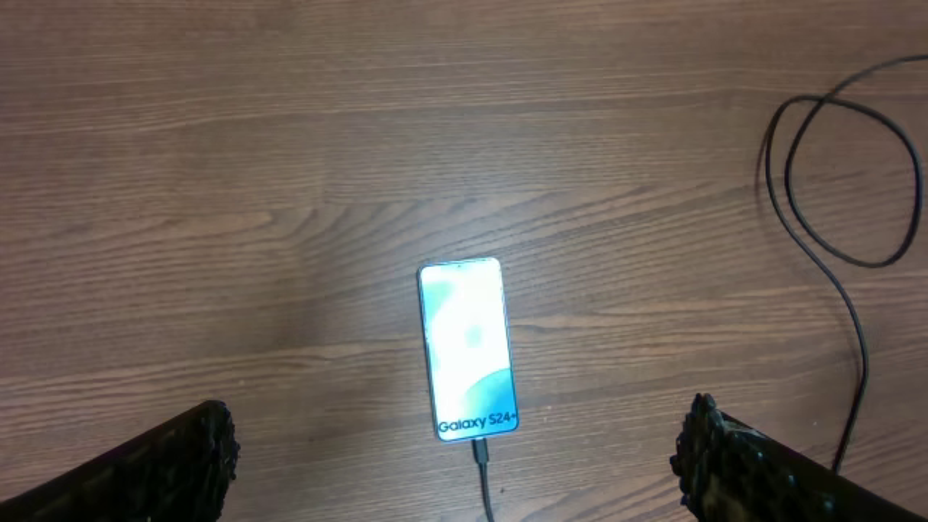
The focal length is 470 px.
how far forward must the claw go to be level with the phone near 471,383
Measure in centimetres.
26.0 cm in the pointing direction.
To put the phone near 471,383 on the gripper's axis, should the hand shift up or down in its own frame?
Move down.
